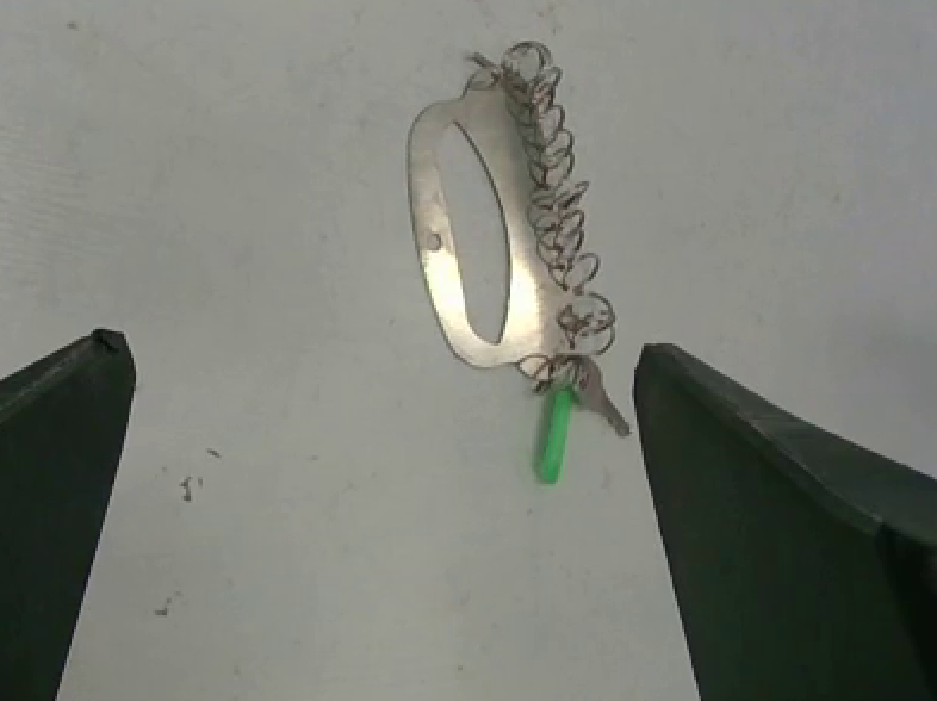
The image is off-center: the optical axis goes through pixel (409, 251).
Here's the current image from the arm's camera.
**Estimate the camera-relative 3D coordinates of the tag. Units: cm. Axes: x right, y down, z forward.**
[6.7, 8.9, 44.2]

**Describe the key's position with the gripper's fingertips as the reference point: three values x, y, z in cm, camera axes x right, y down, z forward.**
[10.1, 5.9, 31.9]

